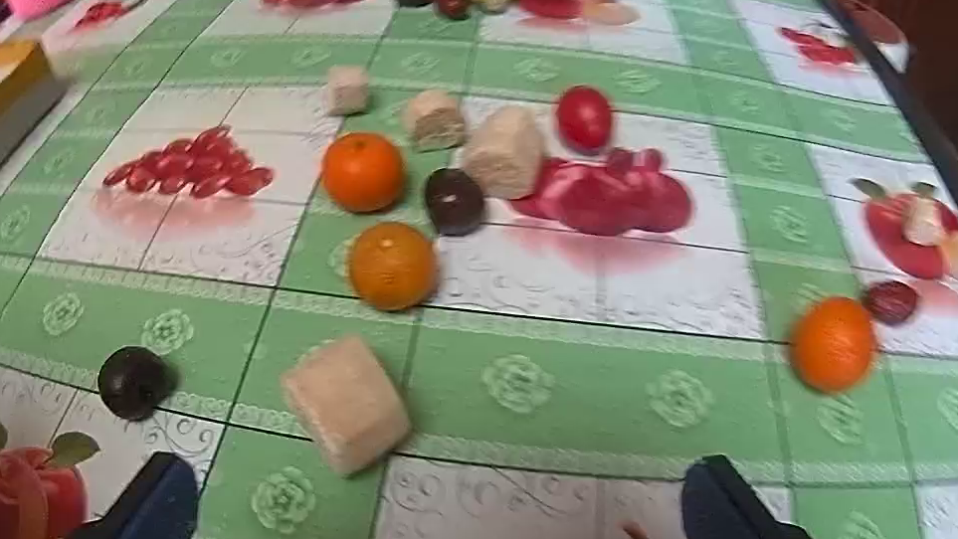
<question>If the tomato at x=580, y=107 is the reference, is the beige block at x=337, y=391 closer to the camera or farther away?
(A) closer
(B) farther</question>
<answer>(A) closer</answer>
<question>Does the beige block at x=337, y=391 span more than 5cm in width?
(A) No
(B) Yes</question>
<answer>(A) No</answer>
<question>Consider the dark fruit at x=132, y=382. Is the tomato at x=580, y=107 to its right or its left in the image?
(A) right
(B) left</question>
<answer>(A) right</answer>
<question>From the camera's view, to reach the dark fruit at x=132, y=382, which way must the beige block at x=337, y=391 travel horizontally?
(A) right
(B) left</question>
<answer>(B) left</answer>
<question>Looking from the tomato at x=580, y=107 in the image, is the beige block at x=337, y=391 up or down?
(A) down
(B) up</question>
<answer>(A) down</answer>
